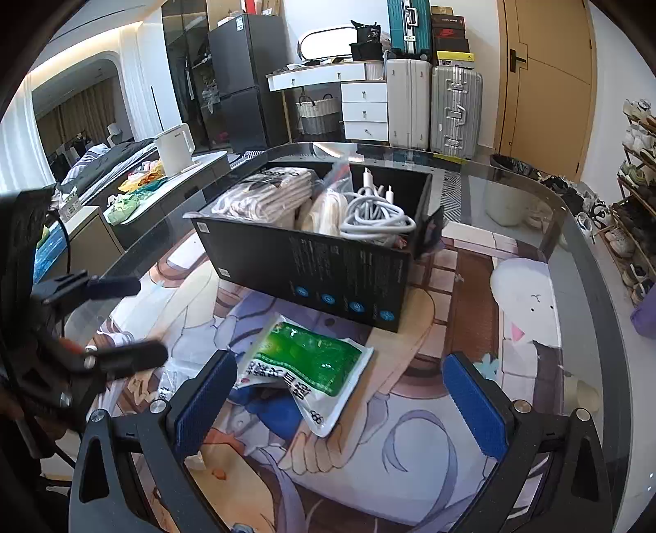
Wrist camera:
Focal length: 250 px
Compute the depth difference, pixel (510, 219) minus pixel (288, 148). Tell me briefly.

Depth difference is -288 mm.

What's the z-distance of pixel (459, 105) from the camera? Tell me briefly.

1192 mm or so.

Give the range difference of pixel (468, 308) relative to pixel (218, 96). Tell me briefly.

-1586 mm, approximately.

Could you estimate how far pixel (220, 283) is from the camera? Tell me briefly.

227 mm, roughly.

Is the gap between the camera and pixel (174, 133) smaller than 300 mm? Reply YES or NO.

NO

